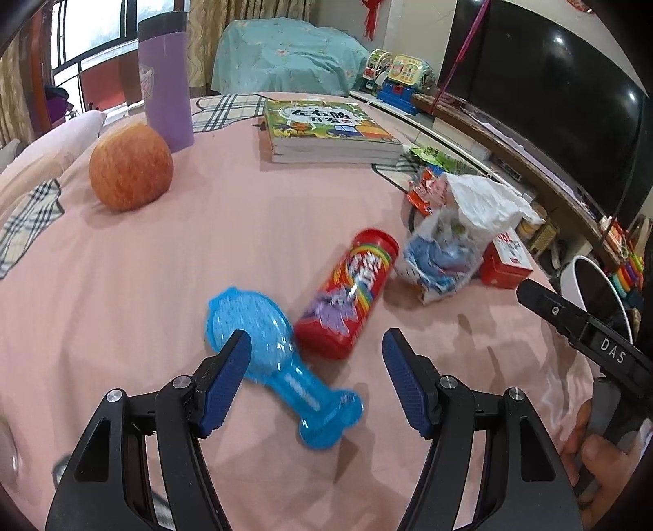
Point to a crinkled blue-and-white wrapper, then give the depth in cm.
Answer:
(441, 262), 15.8 cm

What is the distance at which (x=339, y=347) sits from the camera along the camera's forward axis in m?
0.121

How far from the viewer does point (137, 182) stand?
0.176 metres

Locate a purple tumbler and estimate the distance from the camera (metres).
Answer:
(165, 82), 0.194 metres

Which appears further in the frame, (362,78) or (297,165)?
(362,78)

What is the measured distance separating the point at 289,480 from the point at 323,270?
0.134m

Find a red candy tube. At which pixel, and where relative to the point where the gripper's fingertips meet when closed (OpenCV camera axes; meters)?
(351, 294), offset (0.020, -0.021, 0.003)

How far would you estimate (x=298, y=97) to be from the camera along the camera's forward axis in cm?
40.5

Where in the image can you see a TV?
(551, 102)

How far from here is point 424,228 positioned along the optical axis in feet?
0.554

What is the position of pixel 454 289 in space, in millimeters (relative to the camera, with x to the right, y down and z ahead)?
(95, 14, 153)

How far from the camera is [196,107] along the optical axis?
37.0 cm

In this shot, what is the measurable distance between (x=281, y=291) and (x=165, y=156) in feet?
0.587

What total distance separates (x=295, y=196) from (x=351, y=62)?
5.033 feet

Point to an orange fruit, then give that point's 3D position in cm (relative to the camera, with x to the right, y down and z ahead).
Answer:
[131,168], at (-16.2, -8.9, 16.6)

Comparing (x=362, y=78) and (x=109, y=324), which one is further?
(x=362, y=78)

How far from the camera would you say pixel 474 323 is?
6.27 inches

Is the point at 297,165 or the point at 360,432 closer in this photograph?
the point at 360,432

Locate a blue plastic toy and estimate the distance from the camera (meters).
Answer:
[265,347], 0.126 meters

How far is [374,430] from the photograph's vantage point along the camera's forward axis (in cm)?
11.2

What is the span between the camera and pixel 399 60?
3.290 ft

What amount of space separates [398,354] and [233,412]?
8.7cm

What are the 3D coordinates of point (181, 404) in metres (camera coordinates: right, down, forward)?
(-0.041, 0.042, 0.062)
